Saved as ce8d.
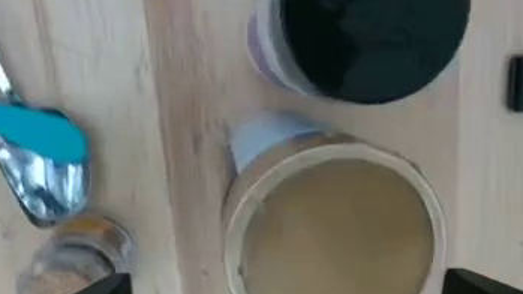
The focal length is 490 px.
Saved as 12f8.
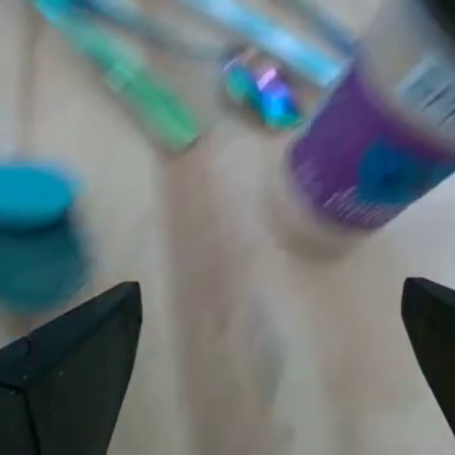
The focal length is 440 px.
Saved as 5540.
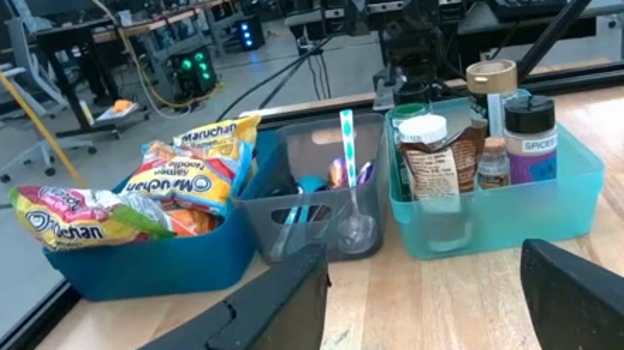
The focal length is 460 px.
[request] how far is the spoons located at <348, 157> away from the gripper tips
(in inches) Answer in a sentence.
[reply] The straight-line distance between the gripper tips and the spoons located at <348, 157> is 15.8 in.
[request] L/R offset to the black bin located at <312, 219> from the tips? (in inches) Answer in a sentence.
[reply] For the fingers to line up with the black bin located at <312, 219>, the hand should shift 2.9 in to the left.
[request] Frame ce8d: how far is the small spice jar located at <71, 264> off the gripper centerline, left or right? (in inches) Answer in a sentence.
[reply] The lateral offset of the small spice jar located at <71, 264> from the gripper fingertips is 2.9 in to the left.
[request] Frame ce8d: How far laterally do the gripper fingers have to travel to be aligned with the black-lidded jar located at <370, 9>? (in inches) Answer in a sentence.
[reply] Measured left/right from the fingertips, the black-lidded jar located at <370, 9> sits 0.7 in to the right.
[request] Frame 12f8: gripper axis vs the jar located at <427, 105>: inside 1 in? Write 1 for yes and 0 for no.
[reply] 0
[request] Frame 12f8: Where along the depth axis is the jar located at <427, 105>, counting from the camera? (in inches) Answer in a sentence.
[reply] The distance from the camera to the jar located at <427, 105> comes out to 3.8 in.
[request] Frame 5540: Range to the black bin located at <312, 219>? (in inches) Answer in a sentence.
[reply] The picture puts the black bin located at <312, 219> at a depth of 17.0 in.
